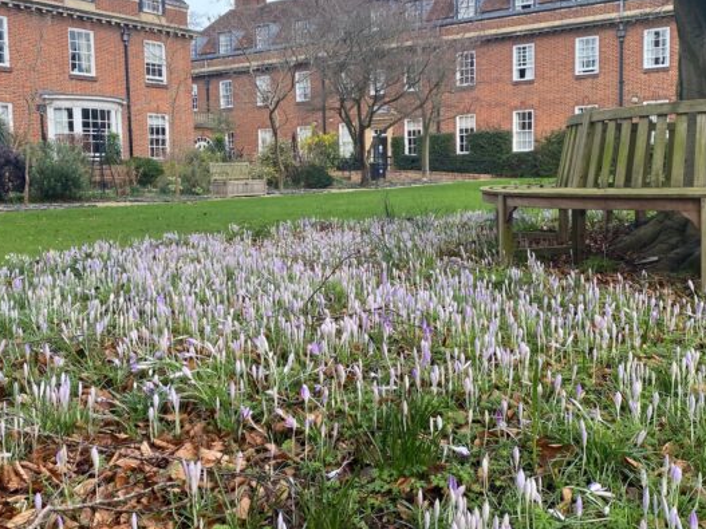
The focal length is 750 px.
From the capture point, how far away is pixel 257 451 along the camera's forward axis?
2.42m

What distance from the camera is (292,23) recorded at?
1048 inches

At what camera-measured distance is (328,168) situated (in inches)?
1173

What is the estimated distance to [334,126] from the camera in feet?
135

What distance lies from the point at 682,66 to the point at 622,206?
208 cm

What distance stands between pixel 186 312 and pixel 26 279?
5.20 feet

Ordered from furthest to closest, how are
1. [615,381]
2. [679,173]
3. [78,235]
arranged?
1. [78,235]
2. [679,173]
3. [615,381]

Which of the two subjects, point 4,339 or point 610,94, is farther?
point 610,94

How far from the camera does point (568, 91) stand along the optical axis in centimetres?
3456

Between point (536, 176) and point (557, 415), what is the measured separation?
104ft

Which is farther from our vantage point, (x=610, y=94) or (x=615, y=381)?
(x=610, y=94)

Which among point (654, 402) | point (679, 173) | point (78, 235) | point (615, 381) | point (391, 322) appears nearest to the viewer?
point (654, 402)

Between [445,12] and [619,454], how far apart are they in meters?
38.6

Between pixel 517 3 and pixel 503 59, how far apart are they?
2.69 meters

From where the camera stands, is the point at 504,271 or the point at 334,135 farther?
the point at 334,135

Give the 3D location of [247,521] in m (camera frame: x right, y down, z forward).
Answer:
(-0.27, 0.67, 1.94)

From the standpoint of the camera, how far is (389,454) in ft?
7.28

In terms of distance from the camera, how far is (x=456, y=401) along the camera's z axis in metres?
2.76

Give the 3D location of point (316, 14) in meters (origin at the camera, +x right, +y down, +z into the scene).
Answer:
(-1.22, -8.42, 24.85)

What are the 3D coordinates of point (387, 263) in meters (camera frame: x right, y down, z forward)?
(0.26, -0.01, 5.58)

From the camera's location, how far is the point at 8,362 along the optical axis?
11.0 feet

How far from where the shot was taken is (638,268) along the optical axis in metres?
5.62

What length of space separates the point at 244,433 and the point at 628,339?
1858 mm
